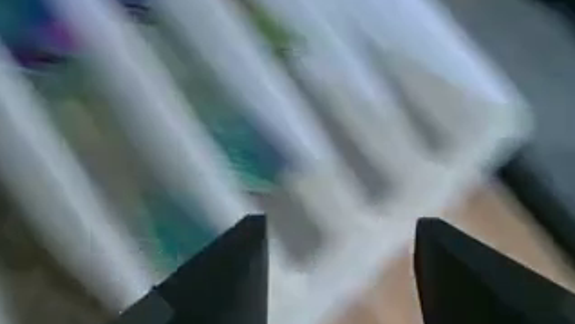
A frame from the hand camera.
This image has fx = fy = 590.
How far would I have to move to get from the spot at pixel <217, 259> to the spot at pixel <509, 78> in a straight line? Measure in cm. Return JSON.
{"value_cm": 216.9}
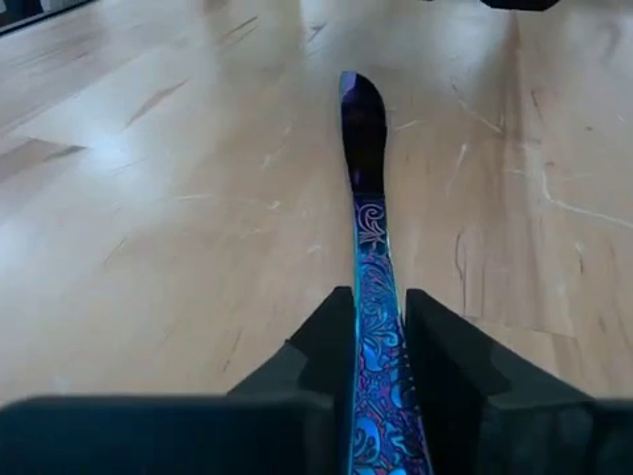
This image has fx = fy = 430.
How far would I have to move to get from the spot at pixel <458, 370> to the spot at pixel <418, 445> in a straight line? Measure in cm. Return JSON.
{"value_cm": 2.2}
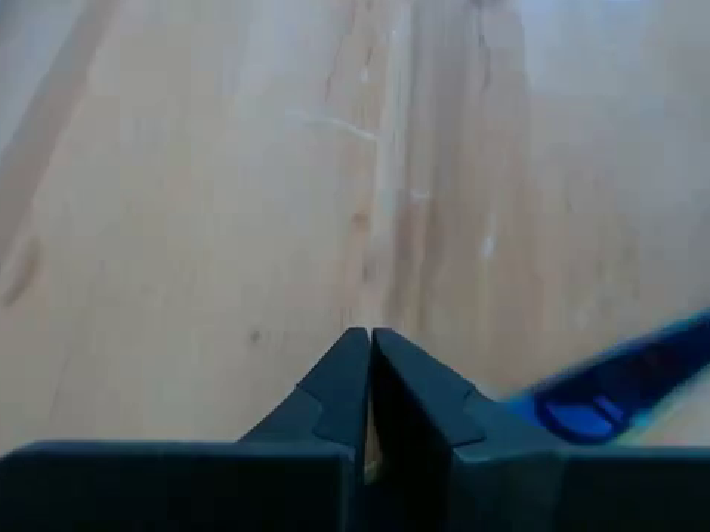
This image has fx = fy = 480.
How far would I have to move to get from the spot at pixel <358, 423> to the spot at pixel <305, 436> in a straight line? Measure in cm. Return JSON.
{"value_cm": 0.8}
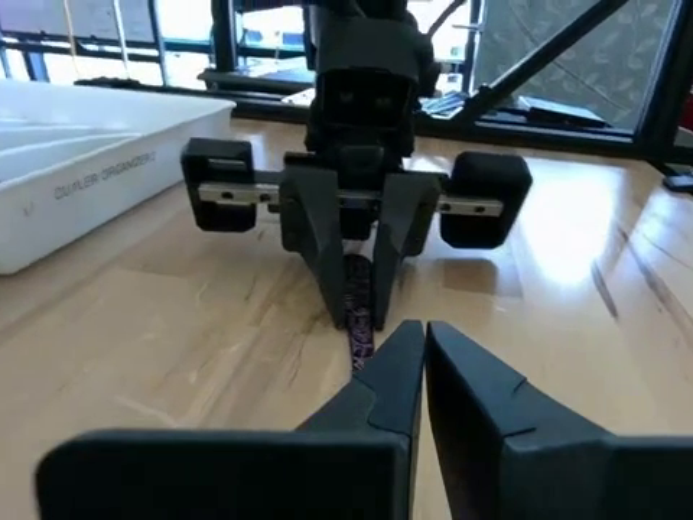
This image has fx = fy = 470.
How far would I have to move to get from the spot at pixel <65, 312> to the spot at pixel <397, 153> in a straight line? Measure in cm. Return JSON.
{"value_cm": 18.6}
